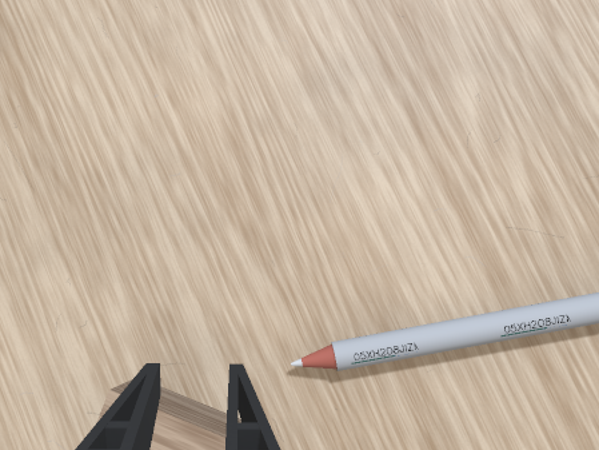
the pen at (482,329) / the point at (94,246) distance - 0.144 meters.
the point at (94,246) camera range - 0.215 meters.
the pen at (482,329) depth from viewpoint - 0.204 meters.
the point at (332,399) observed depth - 0.209 meters.
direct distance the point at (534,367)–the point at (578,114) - 0.093 meters.
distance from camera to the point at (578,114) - 0.226 meters.
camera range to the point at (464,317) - 0.209 meters.
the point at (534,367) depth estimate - 0.212 meters.
